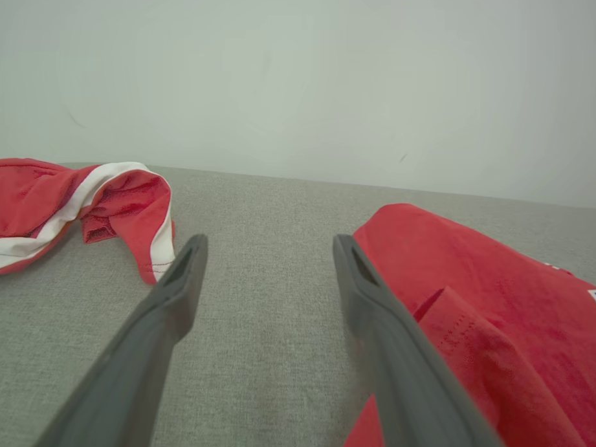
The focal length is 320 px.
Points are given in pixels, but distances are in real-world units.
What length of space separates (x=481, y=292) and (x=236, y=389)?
0.169 meters

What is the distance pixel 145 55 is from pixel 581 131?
0.758 m

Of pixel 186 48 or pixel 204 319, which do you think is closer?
pixel 204 319

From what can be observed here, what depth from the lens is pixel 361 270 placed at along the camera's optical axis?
0.303 ft

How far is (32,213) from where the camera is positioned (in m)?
0.211

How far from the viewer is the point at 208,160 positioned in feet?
1.758

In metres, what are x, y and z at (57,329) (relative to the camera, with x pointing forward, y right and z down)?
(0.175, -0.148, 0.066)

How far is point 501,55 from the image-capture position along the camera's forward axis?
0.520 metres

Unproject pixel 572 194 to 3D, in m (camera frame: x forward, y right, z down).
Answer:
(0.669, 0.551, -0.058)

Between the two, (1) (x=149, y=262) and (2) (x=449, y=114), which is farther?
(2) (x=449, y=114)

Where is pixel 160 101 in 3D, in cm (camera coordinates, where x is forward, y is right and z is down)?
(48.0, -21.7, -19.3)

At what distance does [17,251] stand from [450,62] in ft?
1.970

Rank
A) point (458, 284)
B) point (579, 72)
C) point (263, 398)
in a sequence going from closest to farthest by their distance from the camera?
point (263, 398) < point (458, 284) < point (579, 72)

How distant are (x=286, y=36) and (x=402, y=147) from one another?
267mm

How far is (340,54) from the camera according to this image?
48.6 centimetres

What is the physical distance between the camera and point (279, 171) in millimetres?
563

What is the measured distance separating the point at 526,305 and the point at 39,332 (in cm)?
30.2

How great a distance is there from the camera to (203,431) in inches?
5.80

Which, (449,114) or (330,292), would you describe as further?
(449,114)

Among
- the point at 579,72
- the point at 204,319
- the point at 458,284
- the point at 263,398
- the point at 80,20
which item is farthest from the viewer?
the point at 579,72

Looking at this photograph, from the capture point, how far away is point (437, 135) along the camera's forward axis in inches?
22.46

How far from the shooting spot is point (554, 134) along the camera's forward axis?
0.598m

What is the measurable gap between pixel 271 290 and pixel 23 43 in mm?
527
